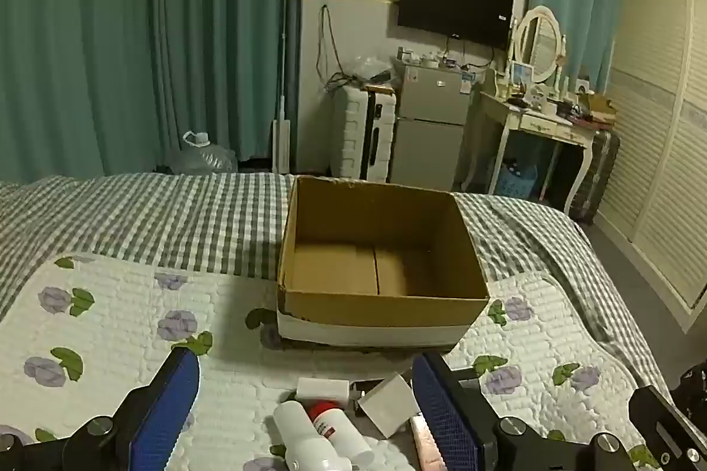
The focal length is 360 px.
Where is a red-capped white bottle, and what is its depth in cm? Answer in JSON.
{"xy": [341, 431], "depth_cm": 29.7}
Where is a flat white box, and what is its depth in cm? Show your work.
Position in the image: (324, 390)
Endpoints: (297, 388), (349, 393)
Span in pixels = sqrt((349 - 297)^2 + (393 - 388)^2) = 52 px
True span: about 5.1 cm
Depth = focal length * true span / span in pixels = 360 * 5.1 / 52 = 35.3 cm
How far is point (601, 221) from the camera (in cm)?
190.4
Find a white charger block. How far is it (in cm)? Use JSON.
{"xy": [388, 403], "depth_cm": 32.2}
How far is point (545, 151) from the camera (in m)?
2.001
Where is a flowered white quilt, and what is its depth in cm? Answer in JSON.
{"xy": [94, 375], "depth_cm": 31.6}
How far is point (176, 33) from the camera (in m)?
1.779
